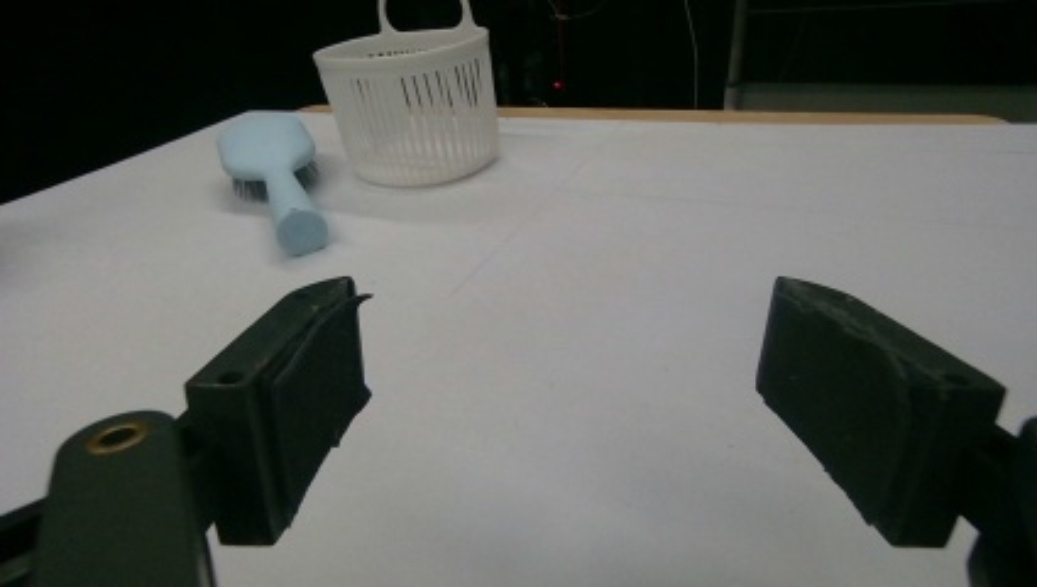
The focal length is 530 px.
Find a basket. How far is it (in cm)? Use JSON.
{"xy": [404, 79], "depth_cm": 34.5}
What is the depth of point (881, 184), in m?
0.32
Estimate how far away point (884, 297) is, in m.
0.23
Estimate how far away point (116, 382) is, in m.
0.25
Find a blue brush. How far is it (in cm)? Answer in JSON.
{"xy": [267, 150], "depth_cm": 40.0}
